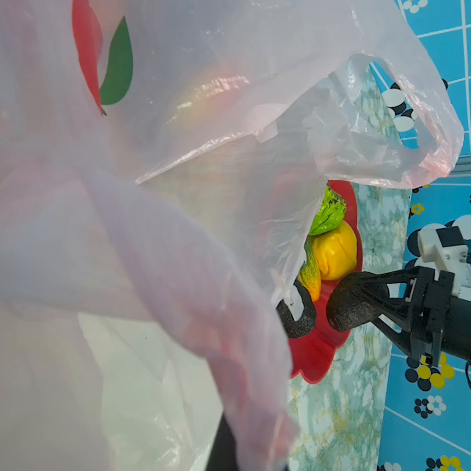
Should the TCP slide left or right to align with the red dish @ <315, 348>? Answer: right
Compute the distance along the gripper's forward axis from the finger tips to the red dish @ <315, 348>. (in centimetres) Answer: 22.6 cm
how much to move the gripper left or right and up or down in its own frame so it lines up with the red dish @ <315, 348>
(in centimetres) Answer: right 9.2 cm / down 22.7 cm
